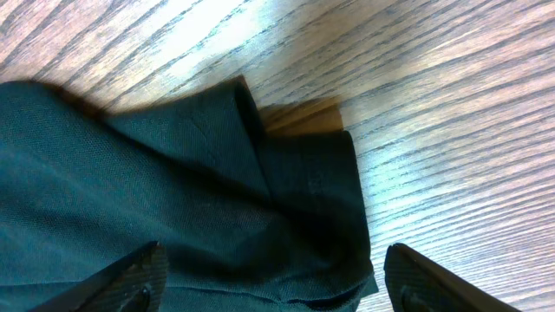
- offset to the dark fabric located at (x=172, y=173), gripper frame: 2.0 inches to the left, then 0.2 inches up, then 1.9 inches forward
